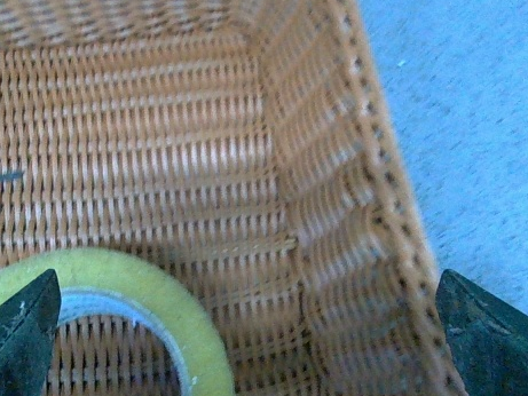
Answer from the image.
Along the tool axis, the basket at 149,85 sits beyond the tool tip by 169 millimeters.
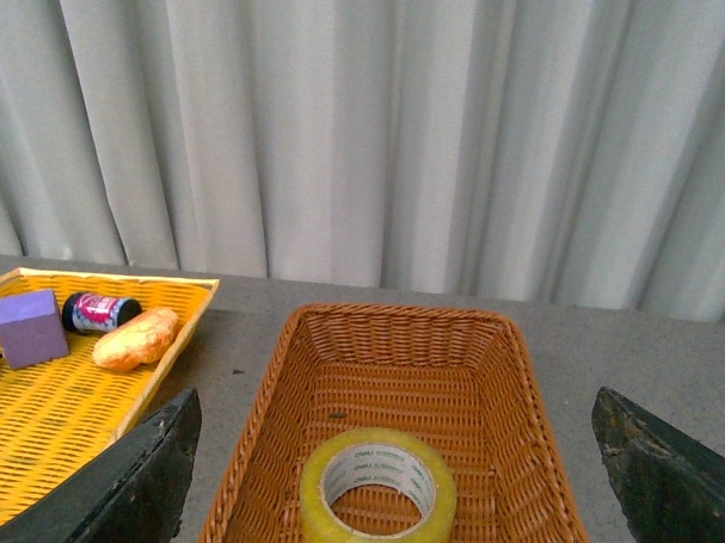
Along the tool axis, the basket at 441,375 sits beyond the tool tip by 319 millimeters.
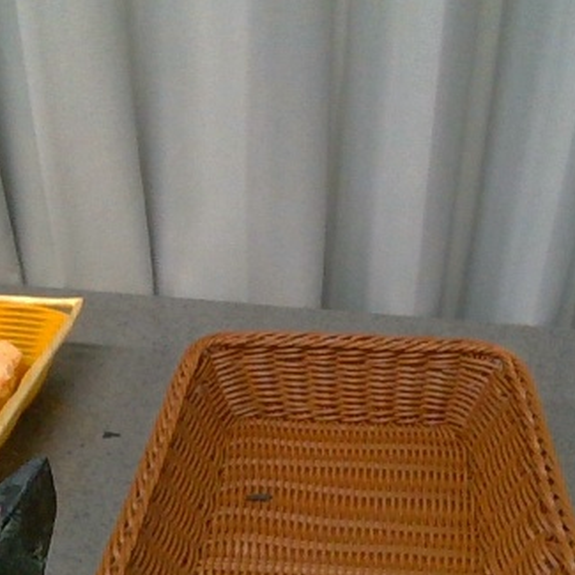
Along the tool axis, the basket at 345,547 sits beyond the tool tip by 220 millimeters.
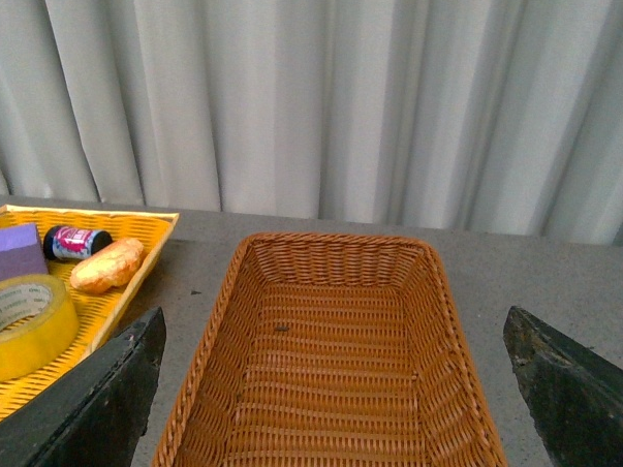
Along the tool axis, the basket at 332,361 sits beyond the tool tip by 218 millimeters.
